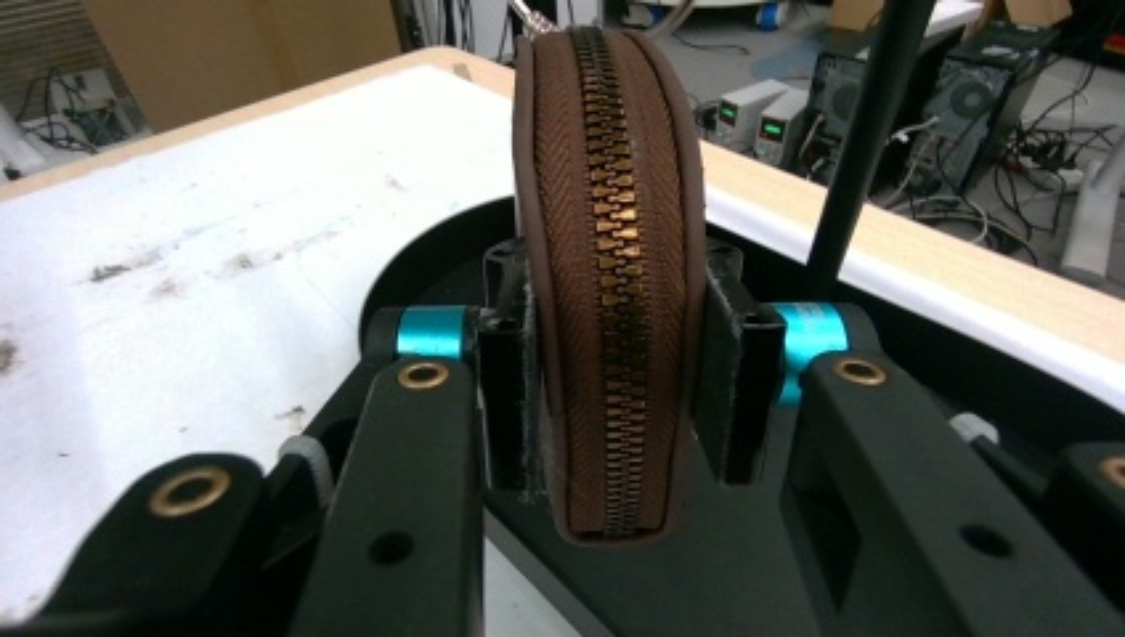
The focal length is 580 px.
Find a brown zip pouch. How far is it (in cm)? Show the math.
Pixel: (603, 126)
Edges: (532, 291), (703, 275)
Span in pixels = √((703 − 532)² + (291 − 275)²) = 172 px
True span ≈ 2.8 cm
Distance from the camera = focal length × true span ÷ span in pixels = 580 × 2.8 ÷ 172 = 9.4 cm
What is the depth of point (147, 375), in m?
0.247
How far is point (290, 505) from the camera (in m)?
0.063
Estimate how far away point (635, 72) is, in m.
0.097
